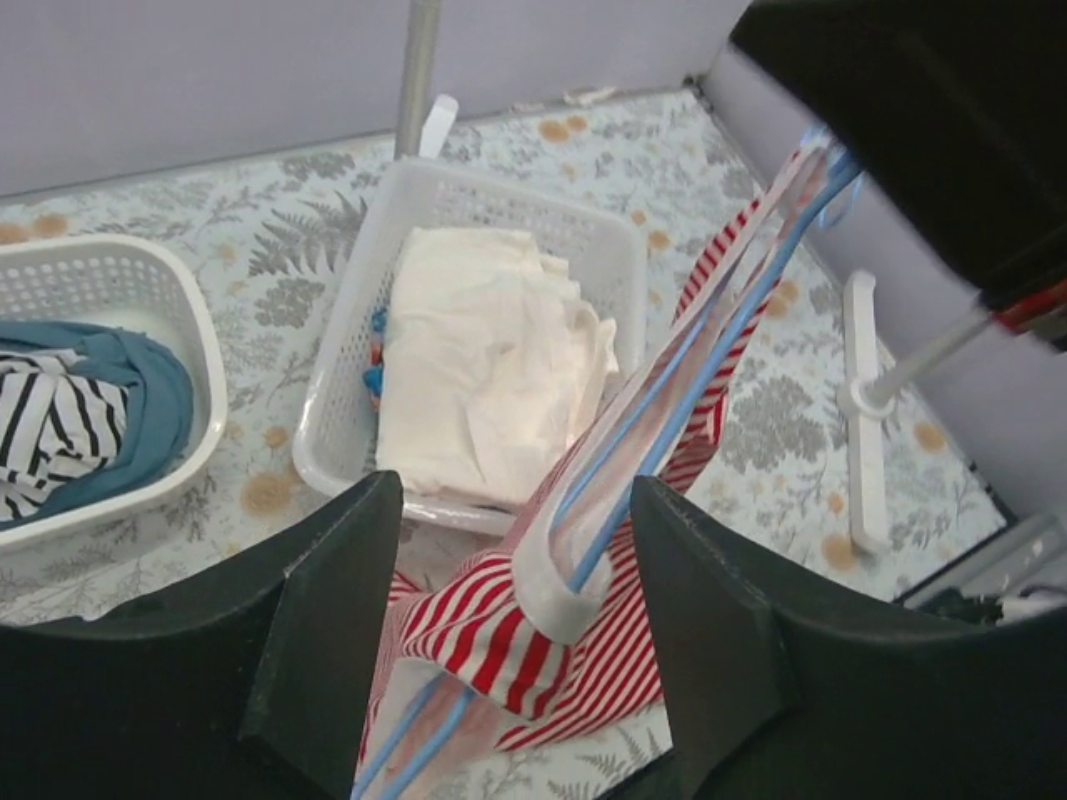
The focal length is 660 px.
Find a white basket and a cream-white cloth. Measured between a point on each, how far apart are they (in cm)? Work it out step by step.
White basket: at (424, 192), depth ≈ 64.4 cm
Cream-white cloth: at (502, 362), depth ≈ 61.1 cm
Difference in the image plane ≈ 18.7 cm
Depth difference = 64.4 − 61.1 = 3.3 cm
Straight-line distance = √(difference in the image plane² + depth difference²) = √(18.7² + 3.3²) = 19.0 cm
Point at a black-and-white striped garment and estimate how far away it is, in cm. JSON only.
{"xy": [60, 417], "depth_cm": 45.4}
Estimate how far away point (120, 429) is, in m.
0.484
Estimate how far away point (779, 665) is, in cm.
6.4
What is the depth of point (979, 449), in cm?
79.3
